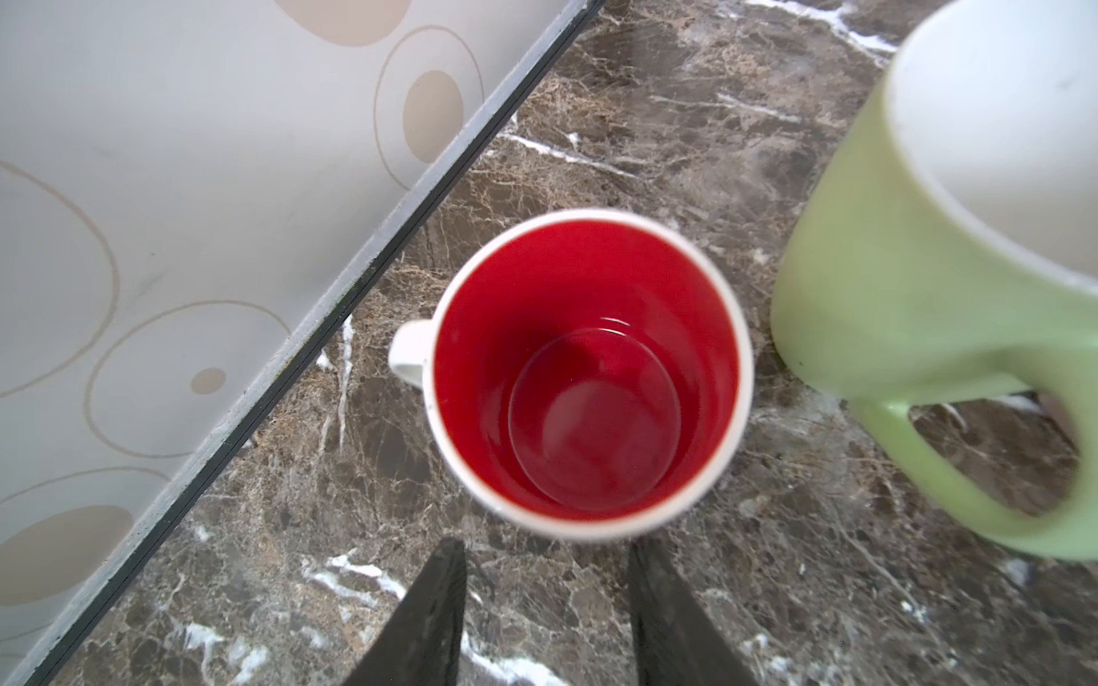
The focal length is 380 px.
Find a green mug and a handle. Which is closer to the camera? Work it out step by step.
Green mug: at (935, 289), depth ≈ 8.3 cm
Handle: at (413, 339), depth ≈ 11.9 cm
Depths: 8.3 < 11.9
Answer: green mug
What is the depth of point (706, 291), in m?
0.10
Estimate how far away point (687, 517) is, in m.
0.15
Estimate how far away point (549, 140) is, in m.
0.24
